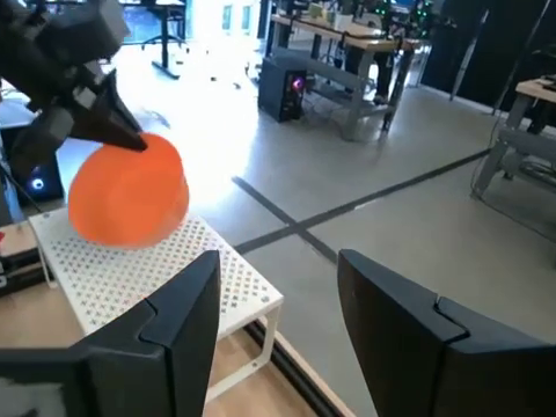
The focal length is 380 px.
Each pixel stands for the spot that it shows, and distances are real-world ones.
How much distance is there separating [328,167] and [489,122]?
2571 mm

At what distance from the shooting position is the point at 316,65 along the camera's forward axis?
347.6 centimetres

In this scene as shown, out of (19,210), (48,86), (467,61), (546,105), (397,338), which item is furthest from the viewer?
(467,61)

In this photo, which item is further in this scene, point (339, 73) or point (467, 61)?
point (467, 61)

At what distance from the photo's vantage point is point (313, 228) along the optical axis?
227.4cm

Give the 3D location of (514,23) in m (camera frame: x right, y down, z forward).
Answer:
(2.572, -2.014, 4.237)

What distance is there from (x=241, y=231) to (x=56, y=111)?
6.232 ft

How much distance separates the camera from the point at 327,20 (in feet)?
11.139

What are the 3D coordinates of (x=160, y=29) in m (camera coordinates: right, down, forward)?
(-1.487, -2.262, 4.628)

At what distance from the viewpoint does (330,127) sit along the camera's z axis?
12.130 ft

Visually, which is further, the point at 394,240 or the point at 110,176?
the point at 394,240

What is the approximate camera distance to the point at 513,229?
8.510 ft

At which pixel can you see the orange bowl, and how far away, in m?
(129, 191), 0.378 m

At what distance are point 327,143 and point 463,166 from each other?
1.181m

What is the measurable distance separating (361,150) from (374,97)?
61.7 centimetres

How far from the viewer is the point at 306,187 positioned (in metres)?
2.683

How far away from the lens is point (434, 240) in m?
2.364

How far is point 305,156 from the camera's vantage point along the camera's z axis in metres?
3.103
